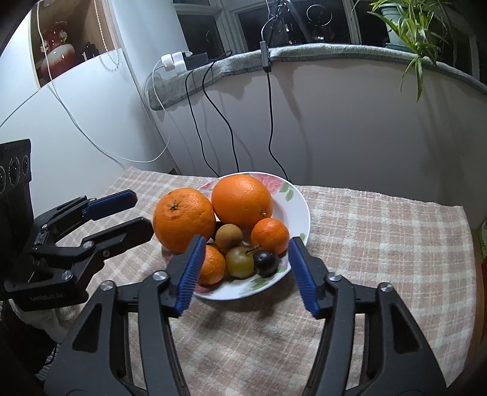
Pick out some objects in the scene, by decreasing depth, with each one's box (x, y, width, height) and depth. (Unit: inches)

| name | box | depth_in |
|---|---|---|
| white floral plate | [194, 172, 116, 129] | 8.5 |
| large orange | [212, 174, 61, 57] | 7.3 |
| large orange | [153, 188, 63, 65] | 7.0 |
| large orange | [251, 218, 38, 37] | 6.5 |
| green grape | [226, 246, 28, 33] | 6.5 |
| large orange | [198, 245, 28, 40] | 6.1 |
| dark purple grape | [253, 251, 27, 27] | 5.9 |

